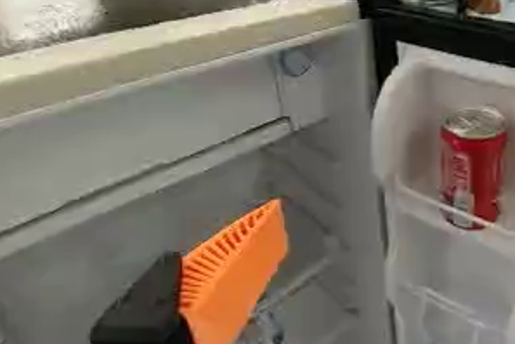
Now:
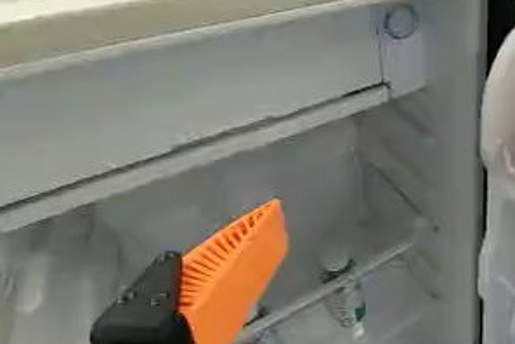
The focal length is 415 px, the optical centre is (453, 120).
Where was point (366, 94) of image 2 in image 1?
[267, 130]
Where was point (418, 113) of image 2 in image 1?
[323, 141]
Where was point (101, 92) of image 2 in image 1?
out of view
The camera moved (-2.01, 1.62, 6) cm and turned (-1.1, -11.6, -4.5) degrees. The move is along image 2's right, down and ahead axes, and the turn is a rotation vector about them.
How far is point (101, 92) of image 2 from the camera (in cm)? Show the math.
In image 1: out of view, so can't triangulate
Depth by eye ≈ 29.1 cm
